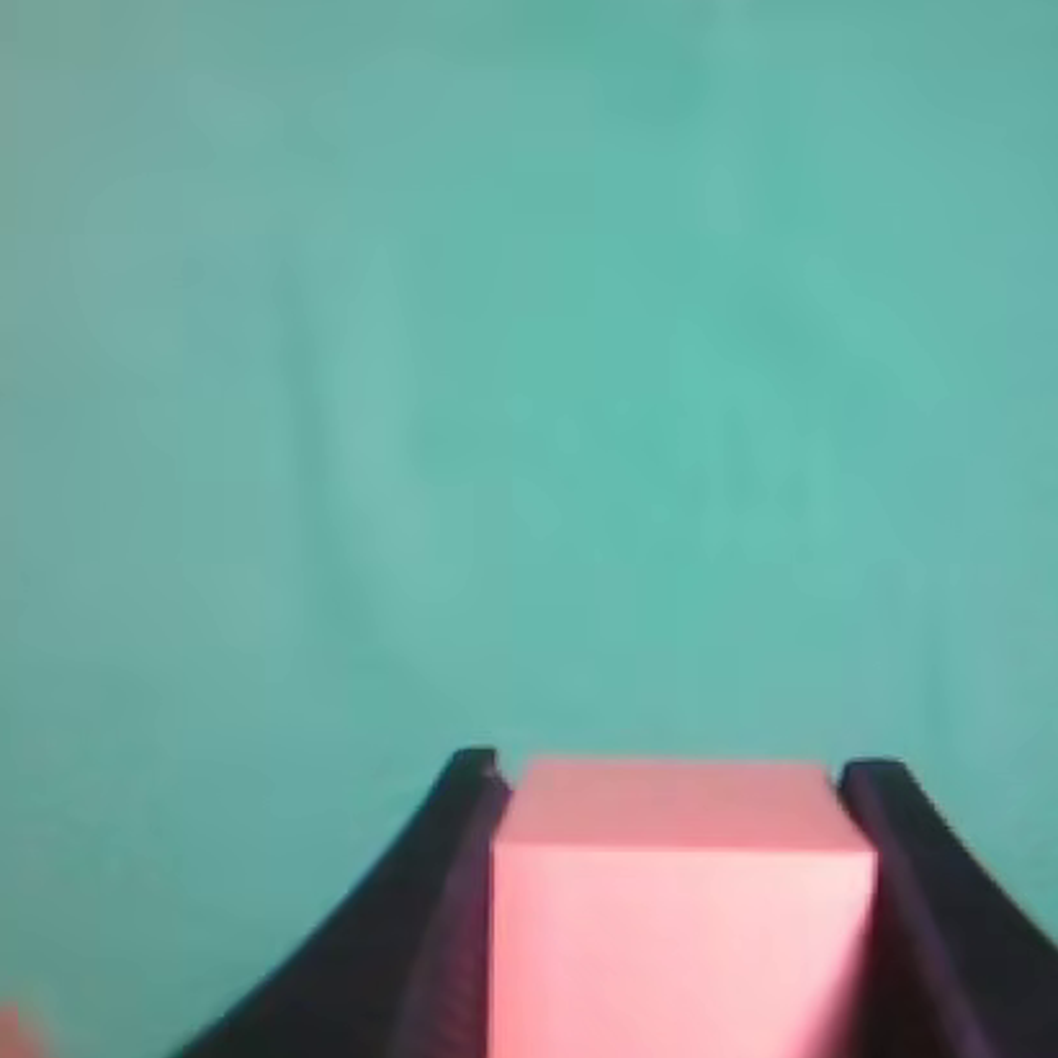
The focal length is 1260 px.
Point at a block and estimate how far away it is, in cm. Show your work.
Pixel: (680, 907)
Edges: (492, 948), (861, 955)
Span in the image = √((861 - 492)² + (955 - 948)²) = 369 px
Real span ≈ 2.6 cm
Depth = focal length × real span / span in the image = 1260 × 2.6 / 369 = 8.9 cm
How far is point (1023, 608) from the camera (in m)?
0.298
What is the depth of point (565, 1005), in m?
0.093
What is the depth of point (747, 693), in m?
0.299
